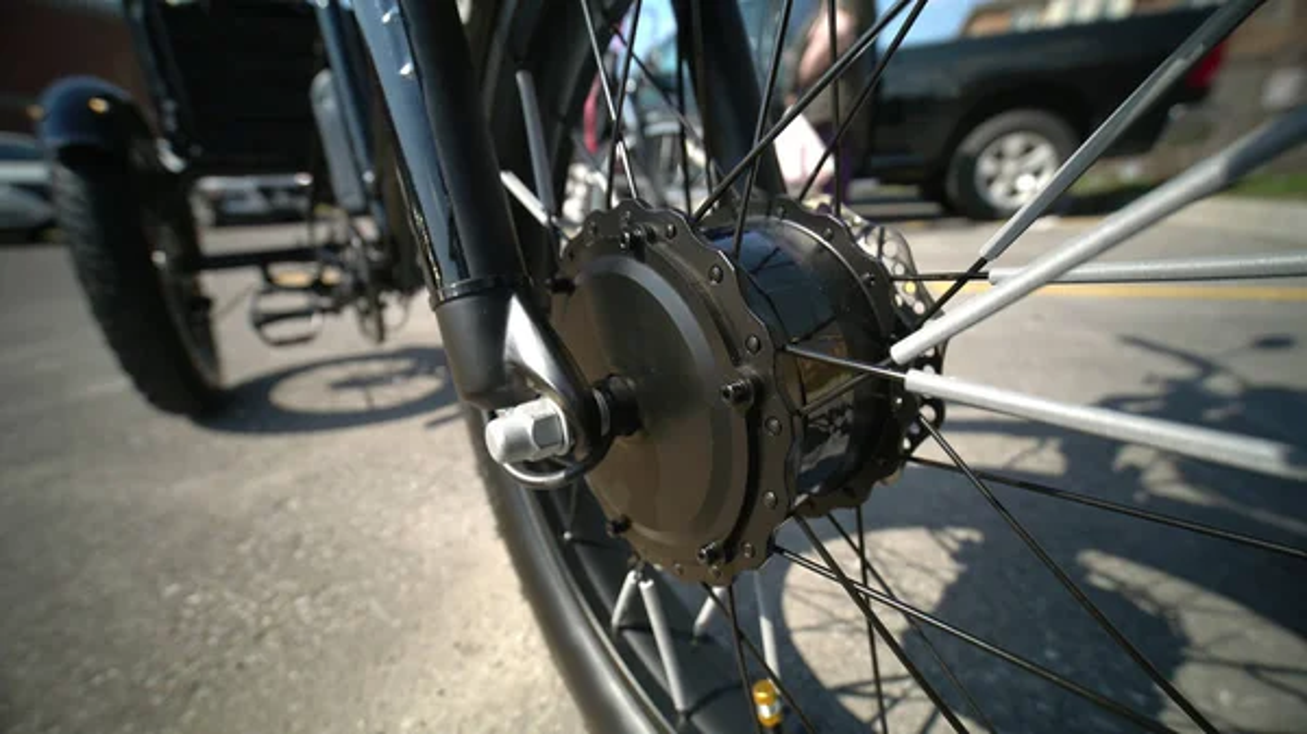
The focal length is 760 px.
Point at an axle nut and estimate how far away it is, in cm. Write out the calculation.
Pixel: (528, 432)
Edges: (486, 443), (565, 425)
Span in the image = √((565 − 486)² + (443 − 425)²) = 81 px
Real span ≈ 2.8 cm
Depth = focal length × real span / span in the image = 760 × 2.8 / 81 = 26.3 cm
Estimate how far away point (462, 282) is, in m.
0.279
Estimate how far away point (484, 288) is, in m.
0.278
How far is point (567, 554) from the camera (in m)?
0.370
